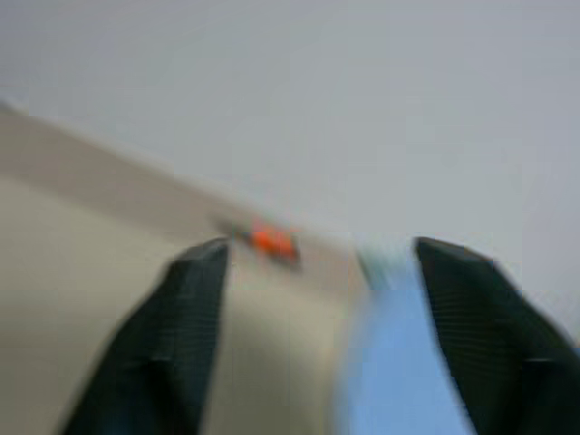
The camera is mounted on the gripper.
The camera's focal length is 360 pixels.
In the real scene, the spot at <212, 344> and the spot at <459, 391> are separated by 5.6 cm, point to point.
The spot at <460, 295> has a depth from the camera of 7.8 cm.
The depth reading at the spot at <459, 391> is 7.8 cm.
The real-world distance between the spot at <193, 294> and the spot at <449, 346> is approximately 6.0 cm.
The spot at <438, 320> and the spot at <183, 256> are 6.4 cm apart.
